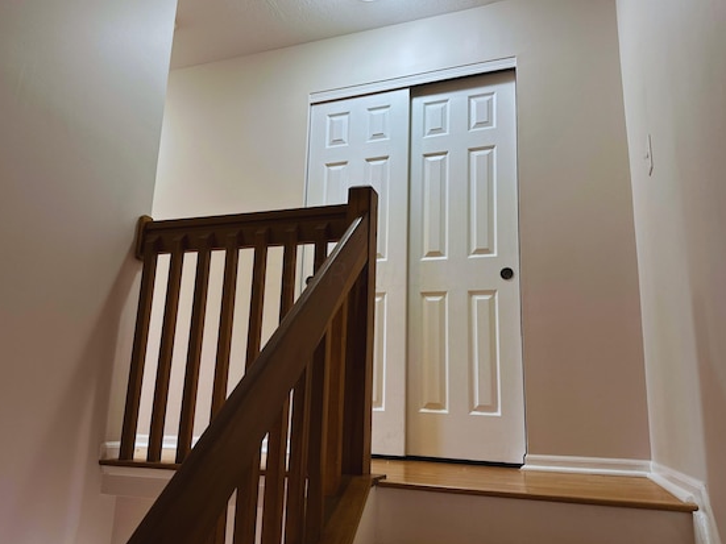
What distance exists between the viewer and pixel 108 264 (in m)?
1.95

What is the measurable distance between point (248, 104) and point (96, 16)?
1.65m

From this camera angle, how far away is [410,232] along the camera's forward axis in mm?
3078

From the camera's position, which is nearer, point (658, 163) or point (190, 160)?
point (658, 163)

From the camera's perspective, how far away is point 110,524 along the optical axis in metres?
1.96

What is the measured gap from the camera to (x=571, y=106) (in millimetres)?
2887

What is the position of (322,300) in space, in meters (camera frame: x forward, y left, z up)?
(1.34, 0.09, -0.07)

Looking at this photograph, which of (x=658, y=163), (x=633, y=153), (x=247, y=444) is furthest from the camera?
(x=633, y=153)

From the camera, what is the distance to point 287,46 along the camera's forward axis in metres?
3.55

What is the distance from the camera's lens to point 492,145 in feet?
9.97

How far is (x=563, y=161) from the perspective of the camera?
283cm

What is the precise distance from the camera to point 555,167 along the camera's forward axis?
2.83 metres

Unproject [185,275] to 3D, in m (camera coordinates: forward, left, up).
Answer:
(3.33, 1.00, -0.02)

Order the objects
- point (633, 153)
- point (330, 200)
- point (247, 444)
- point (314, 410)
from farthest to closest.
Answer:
point (330, 200), point (633, 153), point (314, 410), point (247, 444)

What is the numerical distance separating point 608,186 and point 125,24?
210 cm

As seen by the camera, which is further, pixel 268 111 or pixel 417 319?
pixel 268 111

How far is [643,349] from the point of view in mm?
2494

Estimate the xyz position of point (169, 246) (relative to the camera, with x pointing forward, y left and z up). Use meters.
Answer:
(2.09, 0.68, 0.09)

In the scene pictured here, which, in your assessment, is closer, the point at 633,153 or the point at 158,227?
the point at 158,227

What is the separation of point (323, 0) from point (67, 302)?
2.15 metres

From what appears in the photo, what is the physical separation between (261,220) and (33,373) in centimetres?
82

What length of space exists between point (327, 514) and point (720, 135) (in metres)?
1.23

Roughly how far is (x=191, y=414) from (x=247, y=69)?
2433 mm
